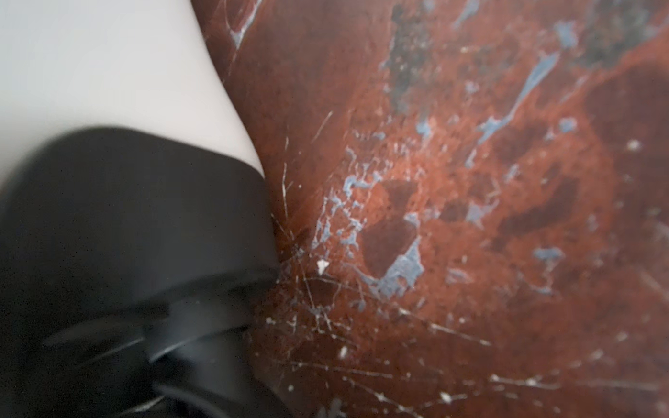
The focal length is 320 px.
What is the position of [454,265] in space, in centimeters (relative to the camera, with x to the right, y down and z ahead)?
(2.9, 1.3, 7.9)

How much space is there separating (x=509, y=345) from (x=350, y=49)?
86mm

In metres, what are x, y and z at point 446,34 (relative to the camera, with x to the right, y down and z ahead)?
(0.027, -0.040, 0.086)

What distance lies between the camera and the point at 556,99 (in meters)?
0.071

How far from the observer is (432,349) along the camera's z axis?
0.079 m

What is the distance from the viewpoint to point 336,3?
10.6 centimetres

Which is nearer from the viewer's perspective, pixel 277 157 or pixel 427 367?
pixel 427 367

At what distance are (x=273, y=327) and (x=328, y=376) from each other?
2.6cm

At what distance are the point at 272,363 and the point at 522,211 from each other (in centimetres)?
8.8

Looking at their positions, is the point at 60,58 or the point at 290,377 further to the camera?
the point at 290,377

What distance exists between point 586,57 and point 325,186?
66 mm

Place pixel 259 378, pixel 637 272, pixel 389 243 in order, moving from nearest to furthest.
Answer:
pixel 637 272, pixel 389 243, pixel 259 378

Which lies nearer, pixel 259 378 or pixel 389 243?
pixel 389 243

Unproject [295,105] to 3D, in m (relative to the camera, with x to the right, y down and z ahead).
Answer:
(-0.014, -0.032, 0.112)

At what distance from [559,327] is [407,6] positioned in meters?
0.082

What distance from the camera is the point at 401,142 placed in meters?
0.089

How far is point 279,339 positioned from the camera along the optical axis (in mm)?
108

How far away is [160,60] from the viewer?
9.0 cm

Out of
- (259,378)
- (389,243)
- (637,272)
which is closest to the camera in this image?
(637,272)

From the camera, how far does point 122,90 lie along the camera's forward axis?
78 mm

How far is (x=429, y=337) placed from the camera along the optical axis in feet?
0.262

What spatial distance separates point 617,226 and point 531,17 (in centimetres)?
4.5

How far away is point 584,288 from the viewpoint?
6.5 cm
